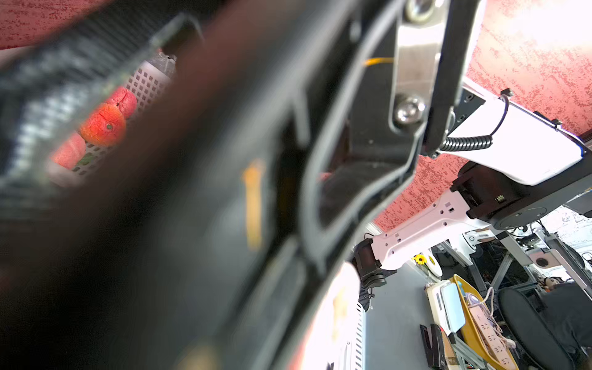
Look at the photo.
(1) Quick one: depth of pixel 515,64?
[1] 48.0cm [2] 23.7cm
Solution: [1] 48.0cm
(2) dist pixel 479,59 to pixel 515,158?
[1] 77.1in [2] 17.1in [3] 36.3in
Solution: [2] 17.1in
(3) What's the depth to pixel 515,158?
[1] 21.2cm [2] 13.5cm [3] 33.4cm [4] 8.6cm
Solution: [1] 21.2cm
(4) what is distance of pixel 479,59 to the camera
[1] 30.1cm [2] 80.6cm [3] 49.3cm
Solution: [3] 49.3cm
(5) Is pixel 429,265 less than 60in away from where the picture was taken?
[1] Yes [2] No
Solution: [1] Yes
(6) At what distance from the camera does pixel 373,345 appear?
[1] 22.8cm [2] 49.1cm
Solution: [2] 49.1cm
